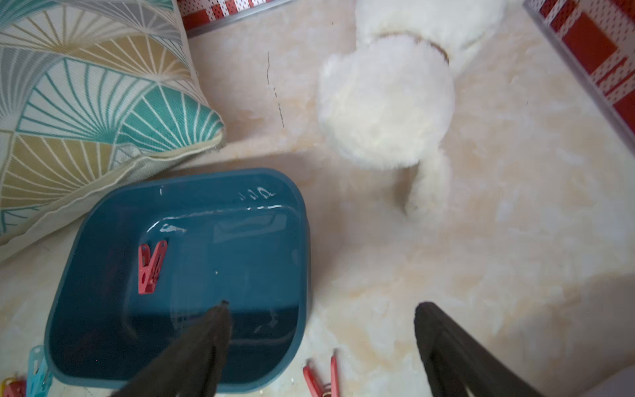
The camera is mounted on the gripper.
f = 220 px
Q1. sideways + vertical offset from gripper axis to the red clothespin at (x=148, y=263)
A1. Left: 0.209 m, then down: 0.102 m.

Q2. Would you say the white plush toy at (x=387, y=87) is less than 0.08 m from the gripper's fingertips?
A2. Nope.

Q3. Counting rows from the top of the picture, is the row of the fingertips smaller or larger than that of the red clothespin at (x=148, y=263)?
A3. Larger.

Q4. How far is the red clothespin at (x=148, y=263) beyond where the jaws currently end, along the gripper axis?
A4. 0.142 m.

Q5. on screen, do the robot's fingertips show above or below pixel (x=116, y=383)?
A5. Above.

